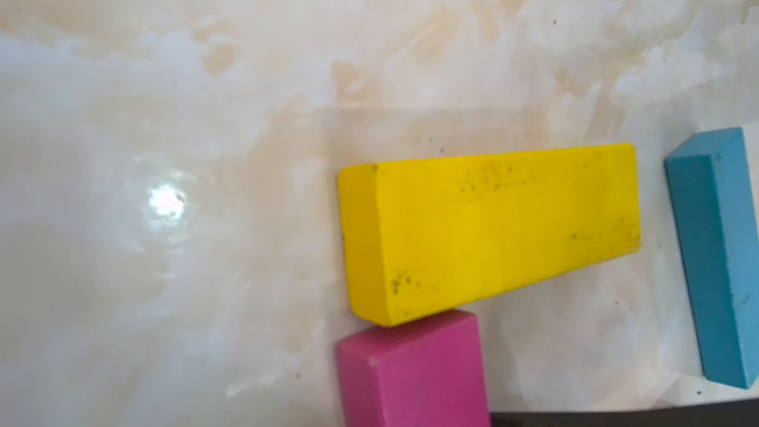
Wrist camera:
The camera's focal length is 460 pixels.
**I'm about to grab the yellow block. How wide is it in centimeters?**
Approximately 2.8 cm

